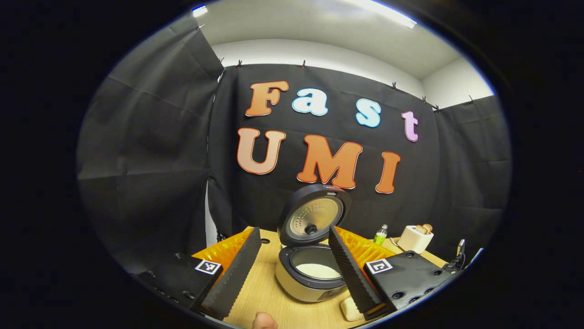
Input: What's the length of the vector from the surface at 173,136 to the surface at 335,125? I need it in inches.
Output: Around 37 inches.
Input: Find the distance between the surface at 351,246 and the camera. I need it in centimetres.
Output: Around 9 centimetres.
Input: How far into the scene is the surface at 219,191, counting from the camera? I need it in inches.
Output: Around 38 inches.
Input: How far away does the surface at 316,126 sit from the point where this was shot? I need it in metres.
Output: Around 0.85 metres.
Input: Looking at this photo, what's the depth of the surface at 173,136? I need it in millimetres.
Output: Around 585 millimetres.
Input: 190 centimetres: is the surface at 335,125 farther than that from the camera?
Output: No.
